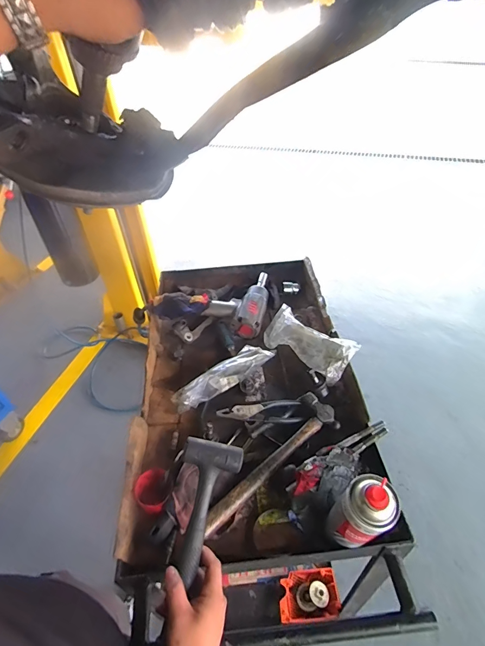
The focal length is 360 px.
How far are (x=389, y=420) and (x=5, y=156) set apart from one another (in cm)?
166.4

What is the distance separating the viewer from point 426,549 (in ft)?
3.911

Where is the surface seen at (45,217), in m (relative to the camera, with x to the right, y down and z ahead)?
(-0.824, -0.442, 1.509)

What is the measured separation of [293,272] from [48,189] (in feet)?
2.630

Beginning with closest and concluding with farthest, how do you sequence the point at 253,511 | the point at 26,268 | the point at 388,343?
1. the point at 253,511
2. the point at 388,343
3. the point at 26,268

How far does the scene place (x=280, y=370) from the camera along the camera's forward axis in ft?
2.773

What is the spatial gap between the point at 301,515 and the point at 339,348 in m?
0.348

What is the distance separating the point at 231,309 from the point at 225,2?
694 mm

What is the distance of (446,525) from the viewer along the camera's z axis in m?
1.184

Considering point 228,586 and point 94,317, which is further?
point 94,317

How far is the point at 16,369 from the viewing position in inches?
74.97

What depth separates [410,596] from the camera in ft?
1.717

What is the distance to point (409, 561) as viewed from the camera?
121.8 cm

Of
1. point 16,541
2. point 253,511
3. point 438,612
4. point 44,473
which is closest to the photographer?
point 253,511

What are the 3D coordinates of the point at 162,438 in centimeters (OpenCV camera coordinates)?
(-16.2, 23.5, 73.0)

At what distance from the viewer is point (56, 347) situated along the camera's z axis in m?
1.961

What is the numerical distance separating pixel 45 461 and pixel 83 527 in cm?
33.4

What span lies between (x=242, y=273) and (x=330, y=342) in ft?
1.334

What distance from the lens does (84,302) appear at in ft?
6.586

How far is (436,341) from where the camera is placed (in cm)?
189.9

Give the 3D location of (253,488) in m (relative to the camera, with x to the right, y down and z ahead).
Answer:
(0.019, 0.290, 0.631)

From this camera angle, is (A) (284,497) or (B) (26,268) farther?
(B) (26,268)

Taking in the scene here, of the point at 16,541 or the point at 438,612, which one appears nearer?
the point at 438,612
